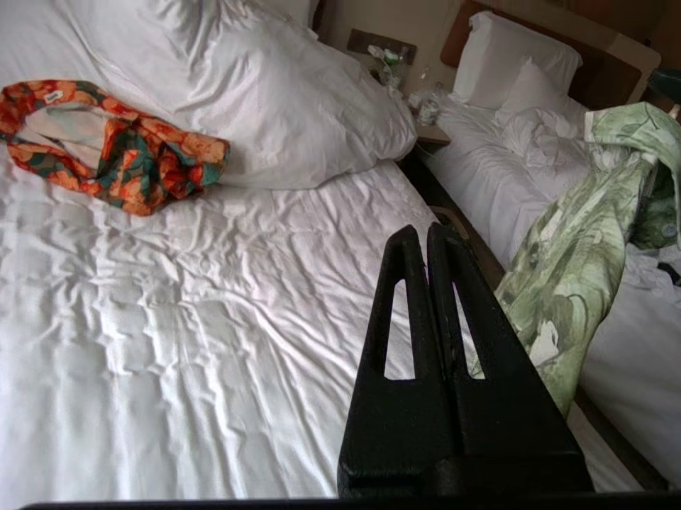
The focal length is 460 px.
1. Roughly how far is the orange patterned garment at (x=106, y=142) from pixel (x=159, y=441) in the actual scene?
0.581 m
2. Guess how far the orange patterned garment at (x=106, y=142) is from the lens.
0.899 m
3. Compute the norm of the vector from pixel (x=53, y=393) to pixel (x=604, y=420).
1.440 m
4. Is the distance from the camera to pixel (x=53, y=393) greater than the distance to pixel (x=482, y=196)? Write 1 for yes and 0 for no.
0
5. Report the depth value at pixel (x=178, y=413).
0.640 m
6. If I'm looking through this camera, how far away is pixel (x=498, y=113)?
2.210 m
